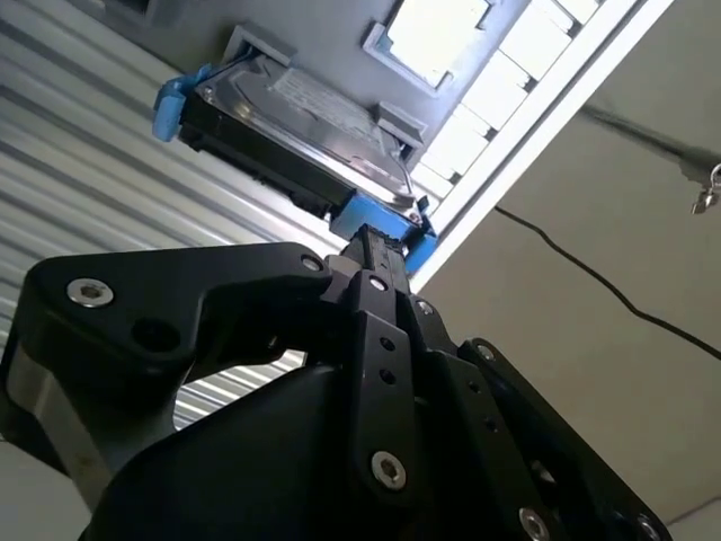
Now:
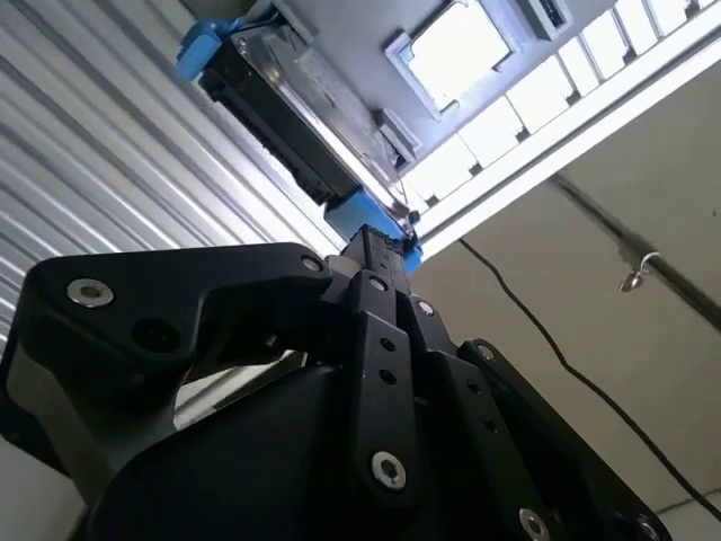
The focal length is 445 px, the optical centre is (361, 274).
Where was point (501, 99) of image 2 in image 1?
[496, 55]
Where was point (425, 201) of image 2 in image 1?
[448, 180]
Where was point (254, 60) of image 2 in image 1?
[222, 103]
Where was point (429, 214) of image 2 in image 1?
[455, 192]
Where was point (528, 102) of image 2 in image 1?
[526, 48]
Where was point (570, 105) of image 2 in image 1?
[573, 37]
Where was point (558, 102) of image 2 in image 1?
[558, 38]
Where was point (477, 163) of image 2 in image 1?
[490, 128]
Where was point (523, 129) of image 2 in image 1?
[529, 78]
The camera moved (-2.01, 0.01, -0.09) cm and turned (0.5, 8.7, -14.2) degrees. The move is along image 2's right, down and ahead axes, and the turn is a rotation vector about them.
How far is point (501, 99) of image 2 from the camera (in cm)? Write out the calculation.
Same point in image 1: (496, 55)
Lens distortion: small
Corrected for the turn = (496, 55) rotated by (-0.5, -8.7, 14.2) degrees = (471, 99)
Disparity in x = 471 - 501 = -30 px
Pixels from centre = 471 - 361 = 110 px
Depth = (focal length · move right - pixels from centre · move ahead) / disparity = (445 · (-2.01) - 110 · (-0.09)) / (-30) = (-894.45 - (-9.9)) / (-30) = -884.55 / (-30) = 29.5 cm
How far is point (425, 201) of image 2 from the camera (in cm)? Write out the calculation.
Same point in image 1: (448, 180)
Lens distortion: small
Corrected for the turn = (448, 180) rotated by (-0.5, -8.7, 14.2) degrees = (399, 201)
Disparity in x = 399 - 425 = -26 px
Pixels from centre = 399 - 361 = 38 px
Depth = (focal length · move right - pixels from centre · move ahead) / disparity = (445 · (-2.01) - 38 · (-0.09)) / (-26) = (-894.45 - (-3.42)) / (-26) = -891.03 / (-26) = 34.3 cm
